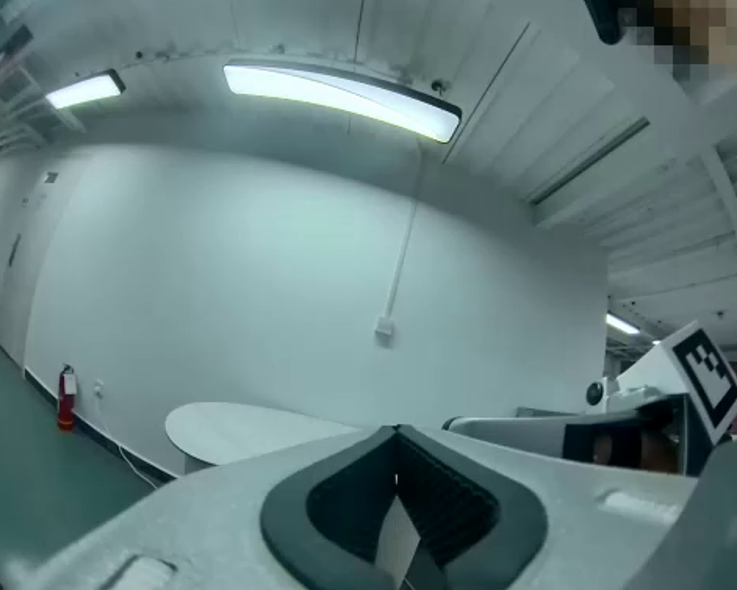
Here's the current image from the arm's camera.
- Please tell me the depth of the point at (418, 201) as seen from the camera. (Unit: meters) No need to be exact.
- The depth is 1.42 meters.
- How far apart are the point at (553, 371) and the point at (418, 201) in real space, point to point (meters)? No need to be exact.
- My estimate is 1.48 meters.
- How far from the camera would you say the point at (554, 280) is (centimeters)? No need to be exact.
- Looks like 141 centimeters.
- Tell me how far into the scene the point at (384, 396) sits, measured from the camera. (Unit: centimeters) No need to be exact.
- 118 centimeters, roughly.
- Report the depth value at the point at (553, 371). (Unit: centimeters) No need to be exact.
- The point at (553, 371) sits about 128 centimeters away.
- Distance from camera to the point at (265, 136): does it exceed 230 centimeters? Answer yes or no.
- no
